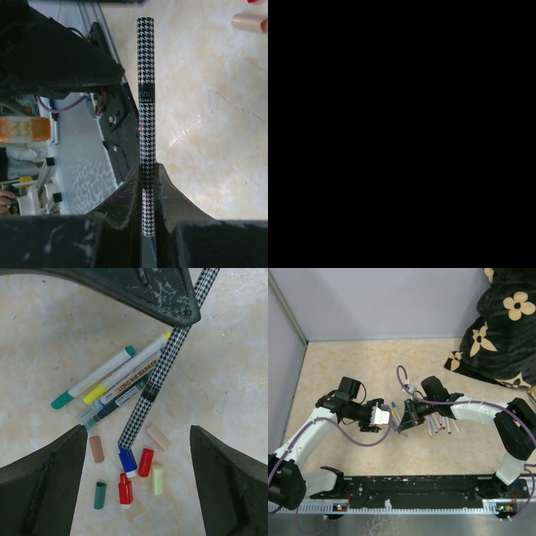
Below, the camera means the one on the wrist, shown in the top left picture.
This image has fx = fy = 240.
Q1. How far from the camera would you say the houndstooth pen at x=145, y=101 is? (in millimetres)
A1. I'd estimate 137 millimetres.

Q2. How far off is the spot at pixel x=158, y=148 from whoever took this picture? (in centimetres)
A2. About 32.3 centimetres.

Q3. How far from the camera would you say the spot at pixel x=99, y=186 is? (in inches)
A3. Somewhere near 19.5 inches.

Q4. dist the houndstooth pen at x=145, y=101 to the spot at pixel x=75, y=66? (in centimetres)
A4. Looks like 5.8 centimetres.

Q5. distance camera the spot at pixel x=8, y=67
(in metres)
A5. 0.155 metres from the camera.

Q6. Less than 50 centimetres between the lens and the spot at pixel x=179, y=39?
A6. yes

